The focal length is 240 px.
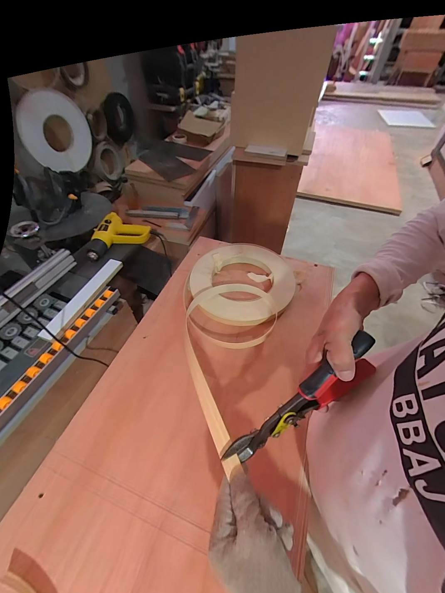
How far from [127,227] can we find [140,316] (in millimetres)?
500

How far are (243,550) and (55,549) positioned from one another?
0.279m

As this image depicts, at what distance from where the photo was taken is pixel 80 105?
3.893ft

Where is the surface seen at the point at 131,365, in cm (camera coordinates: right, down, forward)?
(-18.1, 13.8, 47.1)

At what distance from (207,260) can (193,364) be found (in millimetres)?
320

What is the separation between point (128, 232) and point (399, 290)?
0.989 meters

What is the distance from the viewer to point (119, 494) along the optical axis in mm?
349

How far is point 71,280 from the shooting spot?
88.1cm

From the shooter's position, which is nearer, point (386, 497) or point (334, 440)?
point (386, 497)

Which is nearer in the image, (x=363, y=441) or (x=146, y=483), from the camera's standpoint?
(x=363, y=441)

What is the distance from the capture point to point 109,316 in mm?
899

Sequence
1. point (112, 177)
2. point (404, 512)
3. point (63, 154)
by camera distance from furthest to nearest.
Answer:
1. point (112, 177)
2. point (63, 154)
3. point (404, 512)

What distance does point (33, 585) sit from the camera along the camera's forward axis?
11.56 inches

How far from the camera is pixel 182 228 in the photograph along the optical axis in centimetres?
128.7

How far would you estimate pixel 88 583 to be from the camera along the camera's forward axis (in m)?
0.297

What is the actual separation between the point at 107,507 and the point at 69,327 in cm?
56.7

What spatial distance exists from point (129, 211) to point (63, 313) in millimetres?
776

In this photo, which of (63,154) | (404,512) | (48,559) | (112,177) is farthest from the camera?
(112,177)

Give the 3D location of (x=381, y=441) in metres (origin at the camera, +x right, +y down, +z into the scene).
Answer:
(0.159, 0.144, 0.236)

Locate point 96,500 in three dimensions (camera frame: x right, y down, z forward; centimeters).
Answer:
(-18.3, 29.7, 34.4)

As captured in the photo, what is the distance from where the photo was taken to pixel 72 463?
371 millimetres

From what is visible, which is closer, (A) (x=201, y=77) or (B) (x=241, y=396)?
(B) (x=241, y=396)

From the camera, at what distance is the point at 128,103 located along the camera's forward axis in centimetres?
142.9
